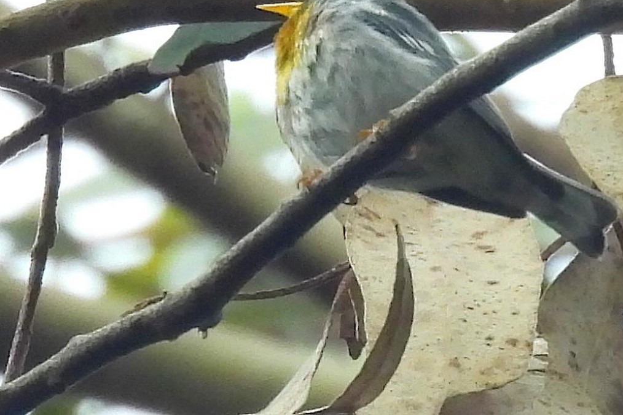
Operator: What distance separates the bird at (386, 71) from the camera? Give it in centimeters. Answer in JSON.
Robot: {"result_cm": 54.1}
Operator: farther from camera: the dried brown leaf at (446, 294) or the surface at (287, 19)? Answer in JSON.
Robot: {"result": "surface at (287, 19)"}
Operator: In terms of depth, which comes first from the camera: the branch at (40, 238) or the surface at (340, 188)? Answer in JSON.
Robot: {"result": "surface at (340, 188)"}
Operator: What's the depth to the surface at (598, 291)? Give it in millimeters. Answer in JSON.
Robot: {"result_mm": 458}
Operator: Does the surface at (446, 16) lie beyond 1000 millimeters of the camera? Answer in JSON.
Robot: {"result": false}
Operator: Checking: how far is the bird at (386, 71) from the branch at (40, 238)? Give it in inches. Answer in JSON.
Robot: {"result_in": 4.6}
